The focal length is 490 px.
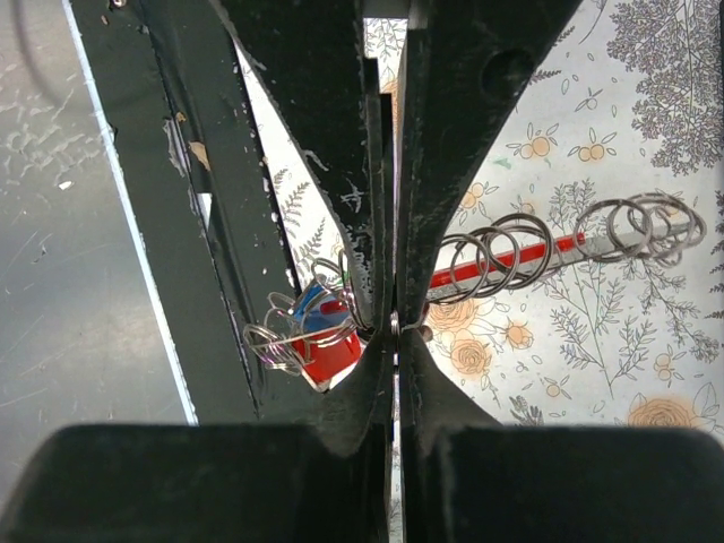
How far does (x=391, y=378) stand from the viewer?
0.102 meters

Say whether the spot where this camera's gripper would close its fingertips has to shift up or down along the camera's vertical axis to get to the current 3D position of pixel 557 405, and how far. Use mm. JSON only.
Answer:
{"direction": "down", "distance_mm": 78}

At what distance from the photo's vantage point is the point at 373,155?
8.6cm

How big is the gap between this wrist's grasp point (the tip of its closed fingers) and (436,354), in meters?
0.224

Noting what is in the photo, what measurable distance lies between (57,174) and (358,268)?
0.415m

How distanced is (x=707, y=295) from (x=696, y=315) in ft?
0.048

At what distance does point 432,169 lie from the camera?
8.8cm

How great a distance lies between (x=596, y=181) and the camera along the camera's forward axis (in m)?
0.317

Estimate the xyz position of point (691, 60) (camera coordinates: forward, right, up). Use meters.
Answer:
(0.292, 0.209, 0.134)

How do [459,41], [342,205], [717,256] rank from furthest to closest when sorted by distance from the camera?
[717,256] > [342,205] > [459,41]

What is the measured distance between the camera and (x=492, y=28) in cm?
6.4

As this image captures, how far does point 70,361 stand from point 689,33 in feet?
1.784

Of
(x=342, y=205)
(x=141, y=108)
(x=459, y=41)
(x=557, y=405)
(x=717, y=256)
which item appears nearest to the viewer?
(x=459, y=41)

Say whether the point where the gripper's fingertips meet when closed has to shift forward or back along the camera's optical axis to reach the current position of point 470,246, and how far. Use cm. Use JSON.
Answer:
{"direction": "forward", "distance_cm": 19.7}

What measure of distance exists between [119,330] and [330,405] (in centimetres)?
40.4

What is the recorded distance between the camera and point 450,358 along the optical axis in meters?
0.362

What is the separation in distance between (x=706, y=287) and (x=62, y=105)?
0.509 meters

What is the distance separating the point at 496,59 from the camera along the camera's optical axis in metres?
0.069

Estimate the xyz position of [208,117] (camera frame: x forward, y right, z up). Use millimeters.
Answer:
(387, -117, 119)

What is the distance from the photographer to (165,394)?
432 millimetres

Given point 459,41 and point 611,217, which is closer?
point 459,41

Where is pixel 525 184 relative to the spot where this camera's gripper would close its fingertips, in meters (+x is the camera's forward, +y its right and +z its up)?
(0.182, 0.102, 0.080)

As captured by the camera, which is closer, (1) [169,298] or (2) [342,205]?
(2) [342,205]

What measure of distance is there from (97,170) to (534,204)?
0.349 meters

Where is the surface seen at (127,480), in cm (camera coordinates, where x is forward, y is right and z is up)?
(3.3, -1.5, -1.4)

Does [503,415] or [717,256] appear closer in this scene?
[717,256]

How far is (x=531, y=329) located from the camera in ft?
1.124
